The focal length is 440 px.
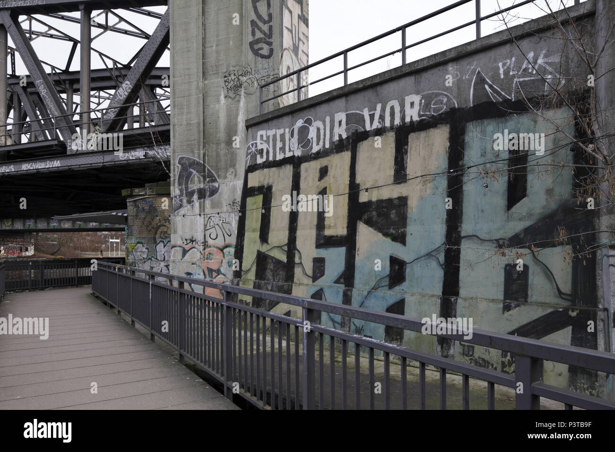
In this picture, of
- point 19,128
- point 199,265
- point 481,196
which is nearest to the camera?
point 481,196

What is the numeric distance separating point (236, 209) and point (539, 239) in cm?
792

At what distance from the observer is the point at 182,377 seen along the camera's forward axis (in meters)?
5.62

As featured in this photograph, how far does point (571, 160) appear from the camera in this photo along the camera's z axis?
5.67m

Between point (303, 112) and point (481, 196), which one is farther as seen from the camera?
point (303, 112)

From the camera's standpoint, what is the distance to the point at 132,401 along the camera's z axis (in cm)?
468

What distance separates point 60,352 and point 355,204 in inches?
221

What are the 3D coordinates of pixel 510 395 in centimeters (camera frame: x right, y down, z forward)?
(241, 202, 528)

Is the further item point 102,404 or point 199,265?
point 199,265

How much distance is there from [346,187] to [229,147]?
4880mm

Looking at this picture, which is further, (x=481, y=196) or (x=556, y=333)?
(x=481, y=196)

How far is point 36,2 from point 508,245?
24665 mm

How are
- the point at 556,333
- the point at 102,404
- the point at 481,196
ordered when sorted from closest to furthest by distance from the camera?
the point at 102,404, the point at 556,333, the point at 481,196

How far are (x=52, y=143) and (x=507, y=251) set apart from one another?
66.5 feet

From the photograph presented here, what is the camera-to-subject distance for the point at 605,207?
207 inches

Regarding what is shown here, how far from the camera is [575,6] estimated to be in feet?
18.8

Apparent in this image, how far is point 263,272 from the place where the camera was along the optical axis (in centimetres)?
1065

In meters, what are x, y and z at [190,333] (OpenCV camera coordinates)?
(-1.55, 1.42, 5.88)

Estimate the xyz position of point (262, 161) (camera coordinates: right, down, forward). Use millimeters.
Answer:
(-1157, -1641, 11383)

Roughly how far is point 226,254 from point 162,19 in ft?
34.4

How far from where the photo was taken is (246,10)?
1245 cm

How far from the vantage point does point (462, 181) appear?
6848mm

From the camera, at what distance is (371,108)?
27.9 ft
